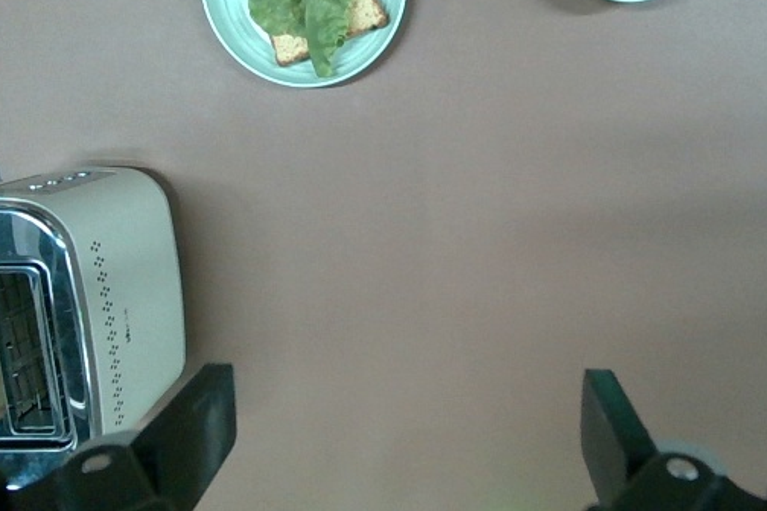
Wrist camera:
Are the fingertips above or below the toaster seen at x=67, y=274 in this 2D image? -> In the 2D image, the fingertips are below the toaster seen at x=67, y=274.
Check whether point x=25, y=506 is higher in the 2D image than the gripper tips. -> No.
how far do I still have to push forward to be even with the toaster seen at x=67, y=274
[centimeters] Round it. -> The toaster seen at x=67, y=274: 29 cm.
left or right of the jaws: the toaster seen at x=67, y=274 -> For the toaster seen at x=67, y=274, it's left.
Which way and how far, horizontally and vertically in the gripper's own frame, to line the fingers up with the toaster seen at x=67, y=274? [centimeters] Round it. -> Shift 28 cm to the left and 4 cm down.
